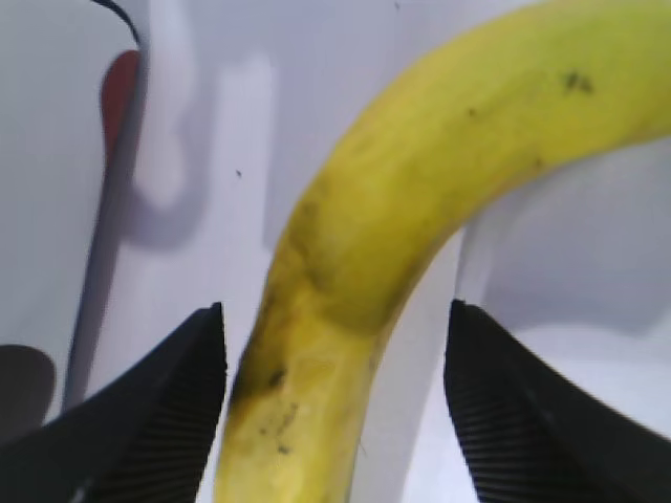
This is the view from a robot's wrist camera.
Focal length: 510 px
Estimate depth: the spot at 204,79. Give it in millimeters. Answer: 156 millimeters.
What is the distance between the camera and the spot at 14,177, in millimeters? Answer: 125 millimeters.
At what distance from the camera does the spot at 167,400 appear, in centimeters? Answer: 8.5 centimeters.
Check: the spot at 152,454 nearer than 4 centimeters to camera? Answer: No.
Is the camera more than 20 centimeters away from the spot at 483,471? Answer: No.
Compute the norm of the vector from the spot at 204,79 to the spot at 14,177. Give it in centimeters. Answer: 5.9 centimeters.
